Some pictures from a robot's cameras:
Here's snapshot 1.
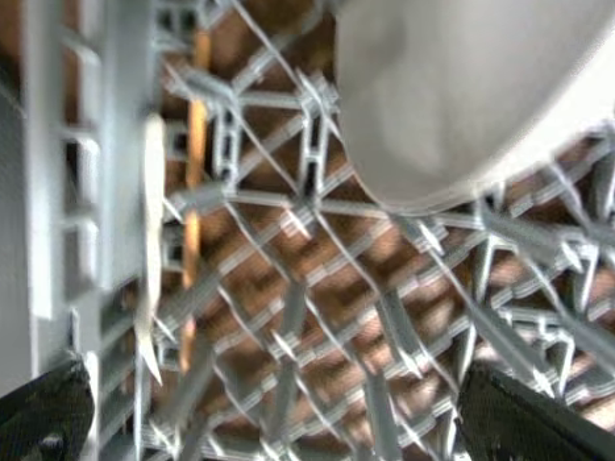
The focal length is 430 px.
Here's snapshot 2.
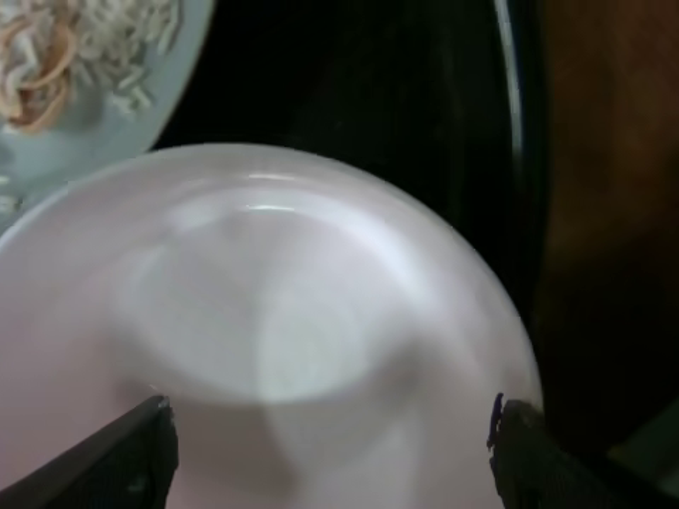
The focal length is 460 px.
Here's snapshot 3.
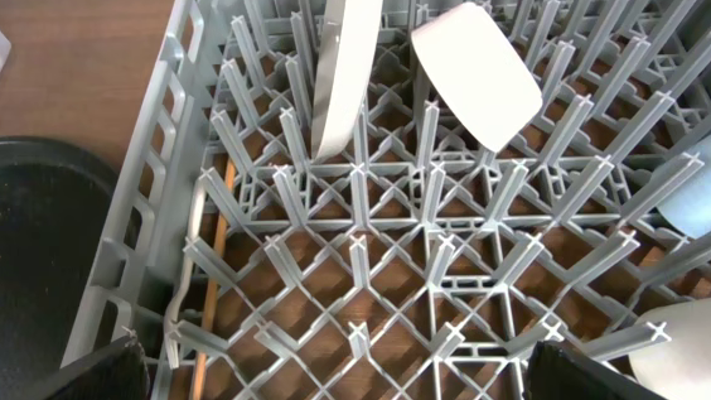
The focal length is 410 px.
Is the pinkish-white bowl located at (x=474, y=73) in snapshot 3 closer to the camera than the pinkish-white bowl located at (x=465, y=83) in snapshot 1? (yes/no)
no

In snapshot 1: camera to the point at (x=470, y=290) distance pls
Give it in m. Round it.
about 0.26 m

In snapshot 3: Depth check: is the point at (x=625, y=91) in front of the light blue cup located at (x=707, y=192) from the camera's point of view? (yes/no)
no

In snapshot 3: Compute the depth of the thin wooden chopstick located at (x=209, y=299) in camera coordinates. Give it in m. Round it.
about 0.32 m

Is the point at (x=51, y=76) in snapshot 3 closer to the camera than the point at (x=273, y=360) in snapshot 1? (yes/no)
no

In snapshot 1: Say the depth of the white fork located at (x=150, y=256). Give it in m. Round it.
about 0.26 m

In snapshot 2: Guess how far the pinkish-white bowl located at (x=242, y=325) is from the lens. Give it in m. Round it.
about 0.13 m

